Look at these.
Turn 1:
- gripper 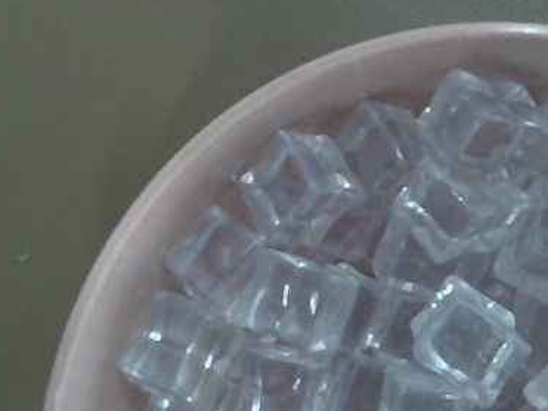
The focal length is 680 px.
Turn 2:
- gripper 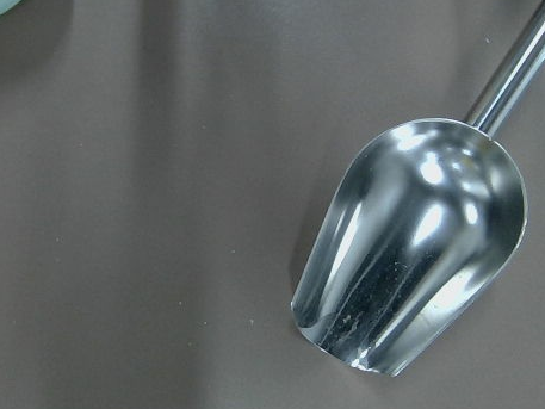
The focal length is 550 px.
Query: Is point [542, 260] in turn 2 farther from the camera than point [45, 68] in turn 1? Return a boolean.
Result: true
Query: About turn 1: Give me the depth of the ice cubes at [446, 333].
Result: 17.4 cm
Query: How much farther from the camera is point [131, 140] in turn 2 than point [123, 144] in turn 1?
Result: 7.7 cm
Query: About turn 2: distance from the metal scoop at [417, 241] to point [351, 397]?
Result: 9.9 cm
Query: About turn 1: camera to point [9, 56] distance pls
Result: 25.8 cm
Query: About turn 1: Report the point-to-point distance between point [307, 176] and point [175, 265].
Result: 4.0 cm
